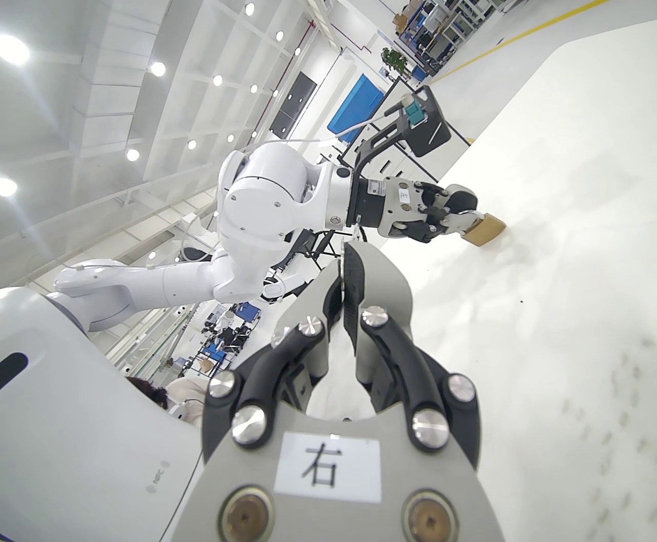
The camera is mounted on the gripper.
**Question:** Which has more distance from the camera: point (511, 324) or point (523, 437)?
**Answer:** point (511, 324)

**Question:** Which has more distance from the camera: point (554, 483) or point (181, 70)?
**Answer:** point (181, 70)

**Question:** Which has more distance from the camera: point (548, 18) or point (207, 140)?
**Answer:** point (207, 140)

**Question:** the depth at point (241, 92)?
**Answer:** 4.98 meters

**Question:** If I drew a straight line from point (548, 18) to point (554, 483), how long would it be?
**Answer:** 3.83 meters

